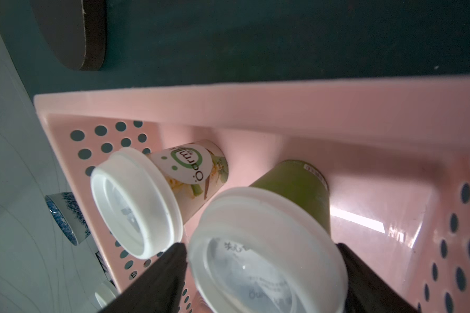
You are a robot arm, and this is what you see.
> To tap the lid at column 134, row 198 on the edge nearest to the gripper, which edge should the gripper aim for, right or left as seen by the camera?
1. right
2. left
1
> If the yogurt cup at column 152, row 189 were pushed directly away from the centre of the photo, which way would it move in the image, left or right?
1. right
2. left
2
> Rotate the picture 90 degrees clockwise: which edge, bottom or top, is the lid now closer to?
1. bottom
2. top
2
